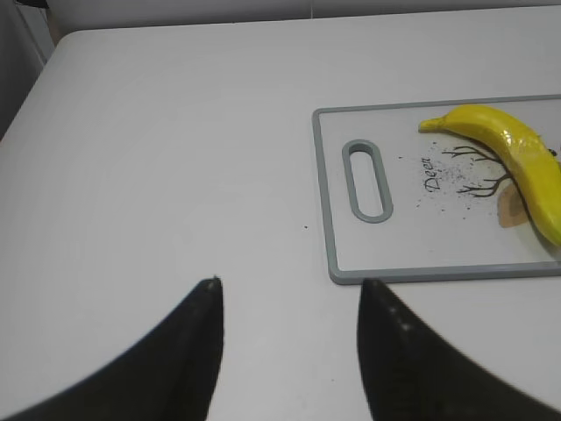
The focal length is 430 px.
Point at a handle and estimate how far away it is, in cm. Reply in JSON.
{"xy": [359, 145], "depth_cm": 46.9}
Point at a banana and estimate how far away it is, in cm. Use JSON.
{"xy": [535, 170], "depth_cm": 39.6}
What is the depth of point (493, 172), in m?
0.434
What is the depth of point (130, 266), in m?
0.392
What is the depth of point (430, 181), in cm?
43.1
